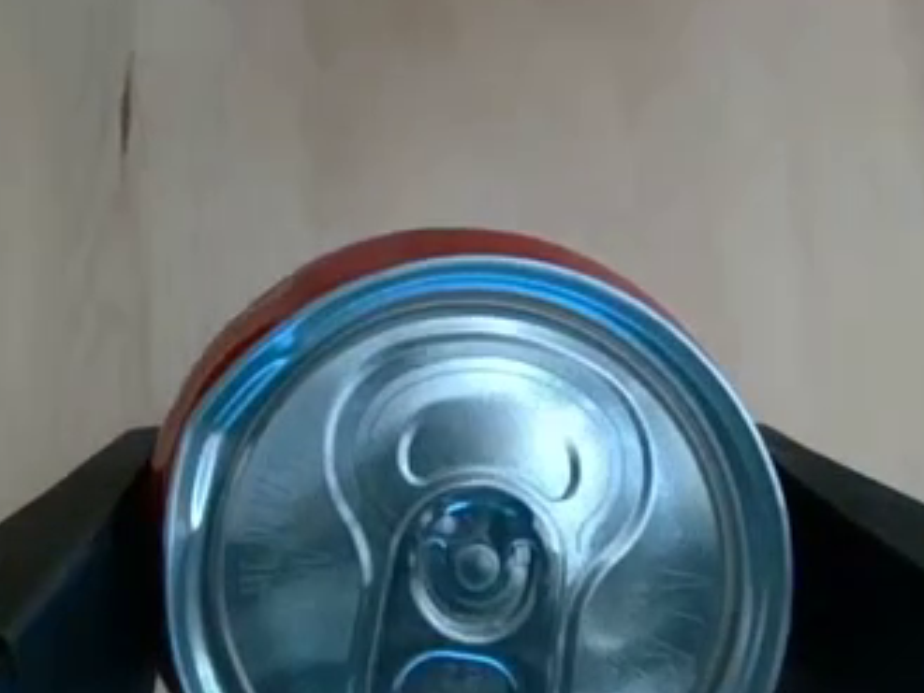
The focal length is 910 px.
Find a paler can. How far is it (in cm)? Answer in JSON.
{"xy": [478, 582], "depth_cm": 8.7}
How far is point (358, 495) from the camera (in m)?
0.087
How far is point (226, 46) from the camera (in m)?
0.264
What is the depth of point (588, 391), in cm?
8.9
